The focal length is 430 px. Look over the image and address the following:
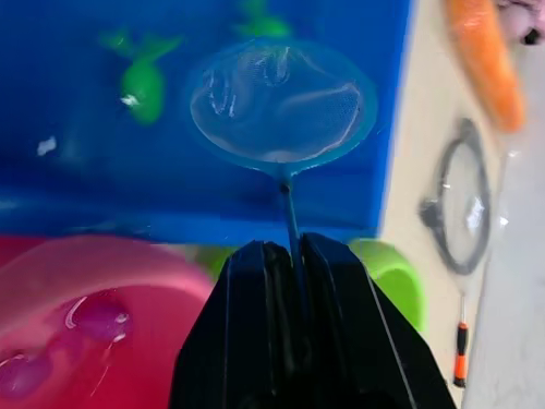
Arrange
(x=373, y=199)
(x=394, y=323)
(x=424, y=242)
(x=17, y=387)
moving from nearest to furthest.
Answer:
(x=394, y=323)
(x=17, y=387)
(x=373, y=199)
(x=424, y=242)

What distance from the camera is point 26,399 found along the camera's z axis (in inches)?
6.24

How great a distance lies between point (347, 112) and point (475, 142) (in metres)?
0.438

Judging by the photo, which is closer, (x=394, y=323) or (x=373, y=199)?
(x=394, y=323)

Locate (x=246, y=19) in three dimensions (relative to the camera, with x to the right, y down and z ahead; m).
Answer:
(-0.013, -0.095, 0.217)

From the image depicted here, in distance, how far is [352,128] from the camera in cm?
16.6

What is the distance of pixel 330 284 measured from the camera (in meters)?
0.070

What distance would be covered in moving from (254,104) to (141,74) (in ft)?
0.169

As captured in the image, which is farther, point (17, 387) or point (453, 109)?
point (453, 109)

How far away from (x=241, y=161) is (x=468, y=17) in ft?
1.262

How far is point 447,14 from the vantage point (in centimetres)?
44.4

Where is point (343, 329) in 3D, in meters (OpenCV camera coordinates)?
(0.010, 0.018, 0.062)

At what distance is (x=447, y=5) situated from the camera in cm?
44.0

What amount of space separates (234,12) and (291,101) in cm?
7.3

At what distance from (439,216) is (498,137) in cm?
22.2

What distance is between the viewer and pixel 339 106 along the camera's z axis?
0.172m

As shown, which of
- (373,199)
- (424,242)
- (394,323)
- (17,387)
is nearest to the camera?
(394,323)

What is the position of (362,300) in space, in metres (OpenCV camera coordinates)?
(0.014, 0.015, 0.067)

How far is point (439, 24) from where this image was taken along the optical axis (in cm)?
44.0

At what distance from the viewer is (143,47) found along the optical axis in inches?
7.07

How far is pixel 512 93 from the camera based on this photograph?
0.526 m
